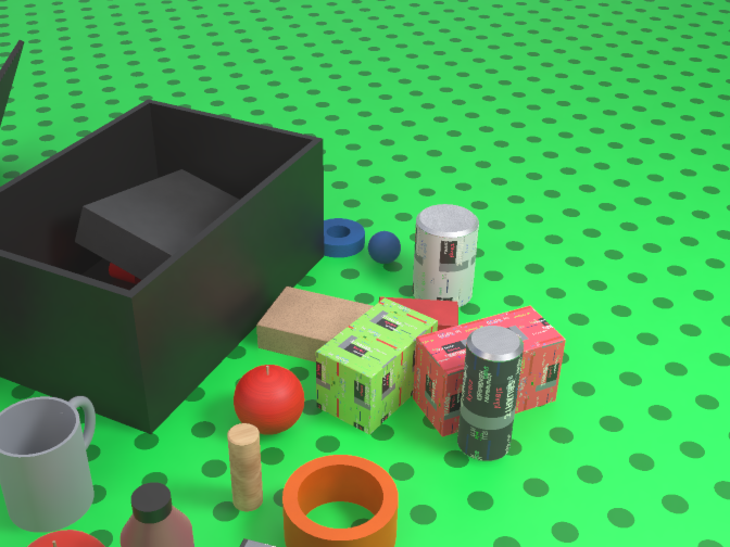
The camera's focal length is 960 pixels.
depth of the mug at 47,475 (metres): 0.83
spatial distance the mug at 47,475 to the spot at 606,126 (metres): 1.12
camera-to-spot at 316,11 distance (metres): 2.09
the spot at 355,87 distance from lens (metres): 1.74
